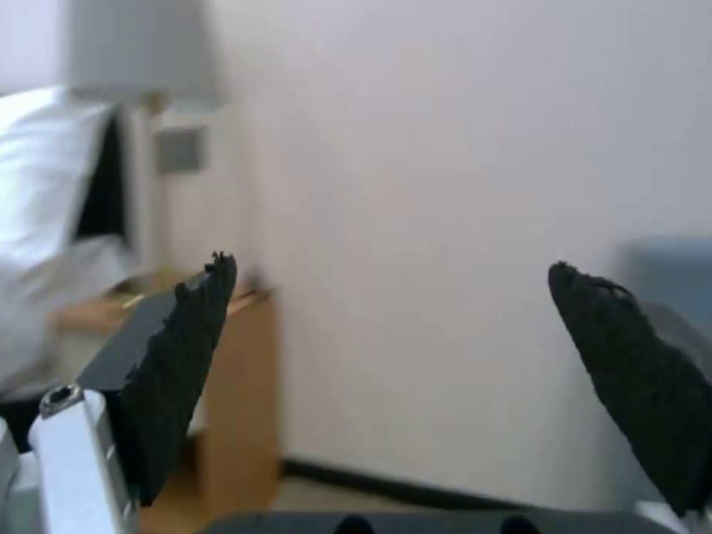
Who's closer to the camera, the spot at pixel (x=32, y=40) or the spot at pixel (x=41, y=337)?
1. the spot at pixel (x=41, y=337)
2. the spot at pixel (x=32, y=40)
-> 1. the spot at pixel (x=41, y=337)
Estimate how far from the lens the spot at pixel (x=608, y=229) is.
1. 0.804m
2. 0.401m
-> 1. 0.804m
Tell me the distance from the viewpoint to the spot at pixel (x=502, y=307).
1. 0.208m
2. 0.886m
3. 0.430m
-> 2. 0.886m
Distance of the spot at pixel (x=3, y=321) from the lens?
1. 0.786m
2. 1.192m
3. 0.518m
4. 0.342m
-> 1. 0.786m
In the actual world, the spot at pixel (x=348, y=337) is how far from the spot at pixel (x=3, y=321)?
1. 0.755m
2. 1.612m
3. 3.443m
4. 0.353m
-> 1. 0.755m
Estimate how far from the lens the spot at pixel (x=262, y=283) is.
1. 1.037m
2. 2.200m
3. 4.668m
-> 1. 1.037m
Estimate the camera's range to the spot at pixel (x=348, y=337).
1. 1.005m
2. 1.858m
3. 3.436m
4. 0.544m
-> 1. 1.005m
